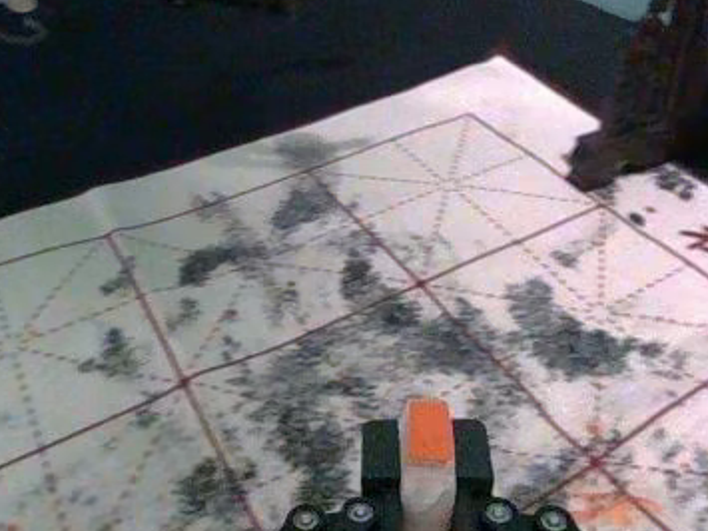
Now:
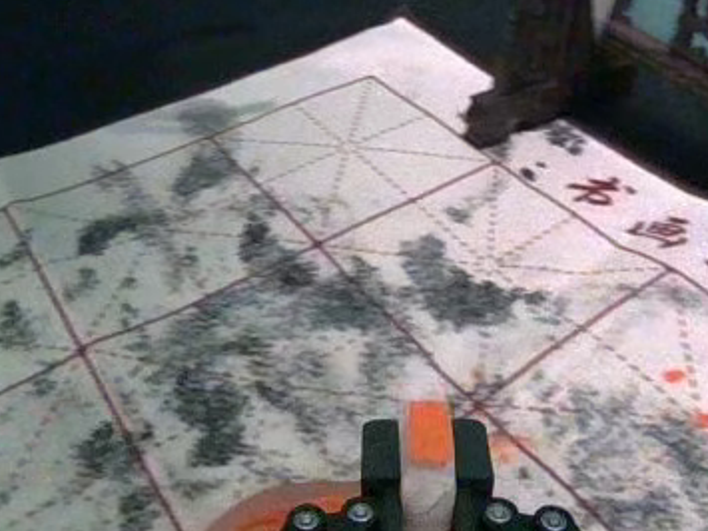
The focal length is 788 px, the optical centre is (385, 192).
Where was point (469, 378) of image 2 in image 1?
[584, 432]
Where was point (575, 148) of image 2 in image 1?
[686, 194]
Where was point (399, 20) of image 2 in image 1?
[497, 59]
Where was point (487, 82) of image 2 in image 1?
[593, 124]
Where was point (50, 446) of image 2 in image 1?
[153, 479]
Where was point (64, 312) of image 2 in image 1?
[167, 342]
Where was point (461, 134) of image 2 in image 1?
[565, 176]
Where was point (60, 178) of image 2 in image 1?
[162, 207]
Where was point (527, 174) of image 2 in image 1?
[636, 219]
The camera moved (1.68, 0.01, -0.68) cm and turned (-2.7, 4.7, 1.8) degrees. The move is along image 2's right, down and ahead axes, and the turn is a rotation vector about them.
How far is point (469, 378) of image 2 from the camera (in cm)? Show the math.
In image 1: (584, 432)
Lens distortion: small
With the camera's turn undone = (584, 432) rotated by (2.7, -4.7, -1.8) degrees = (521, 383)
Disparity in x = 521 - 469 = 52 px
Pixels from centre = 521 - 385 = 136 px
Depth = (focal length * move right - pixels from centre * move ahead) / disparity = (788 * 1.68 - 136 * (-0.68)) / 52 = (1323.84 - (-92.48)) / 52 = 1416.32 / 52 = 27.2 cm
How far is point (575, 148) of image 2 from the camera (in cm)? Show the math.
In image 1: (686, 194)
Lens distortion: small
With the camera's turn undone = (686, 194) rotated by (2.7, -4.7, -1.8) degrees = (614, 149)
Disparity in x = 614 - 575 = 39 px
Pixels from centre = 614 - 385 = 229 px
Depth = (focal length * move right - pixels from centre * move ahead) / disparity = (788 * 1.68 - 229 * (-0.68)) / 39 = (1323.84 - (-155.72)) / 39 = 1479.56 / 39 = 37.9 cm
